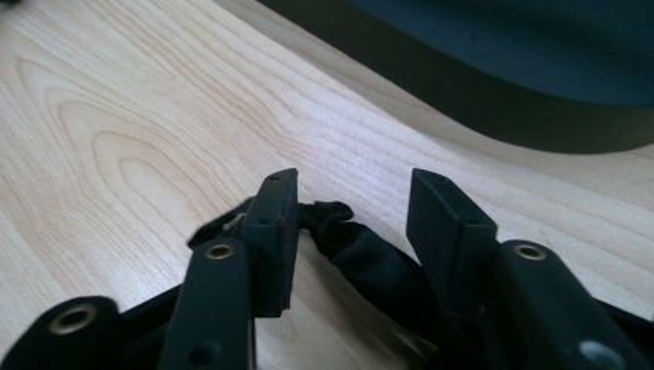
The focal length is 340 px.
Prompt: between the strap at (363, 255) and pixel (461, 167) which is further from camera
Answer in a sentence.
Response: The farther one is pixel (461, 167).

Prompt: Pixel (56, 153) closer than pixel (276, 322)?
Response: nope

Prompt: Along the viewing direction, how far away is pixel (517, 195)? Answer in a sentence.
Response: I'd estimate 0.124 m.

